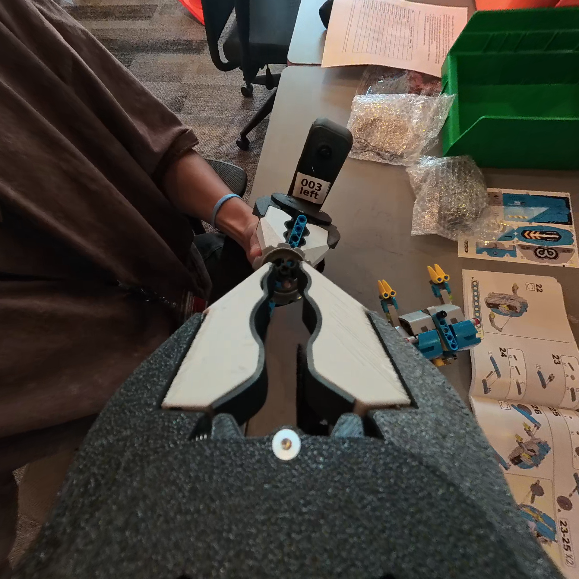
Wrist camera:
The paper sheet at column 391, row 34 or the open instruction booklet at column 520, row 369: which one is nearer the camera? the open instruction booklet
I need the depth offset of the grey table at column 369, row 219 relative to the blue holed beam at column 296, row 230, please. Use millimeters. 234 mm
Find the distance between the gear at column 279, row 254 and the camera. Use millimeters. 154 mm
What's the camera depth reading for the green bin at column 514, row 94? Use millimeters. 453 mm
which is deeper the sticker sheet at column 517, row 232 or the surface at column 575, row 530 the sticker sheet at column 517, row 232
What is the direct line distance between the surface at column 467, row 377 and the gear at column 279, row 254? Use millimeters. 349 mm
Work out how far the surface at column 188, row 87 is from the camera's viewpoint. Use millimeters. 1515 mm
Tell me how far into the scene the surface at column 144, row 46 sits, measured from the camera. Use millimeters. 1661 mm
